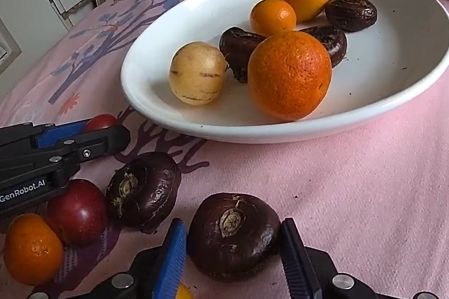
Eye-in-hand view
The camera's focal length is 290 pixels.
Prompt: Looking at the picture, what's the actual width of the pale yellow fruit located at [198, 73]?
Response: about 3.5 cm

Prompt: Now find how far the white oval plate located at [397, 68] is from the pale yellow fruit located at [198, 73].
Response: about 12.9 cm

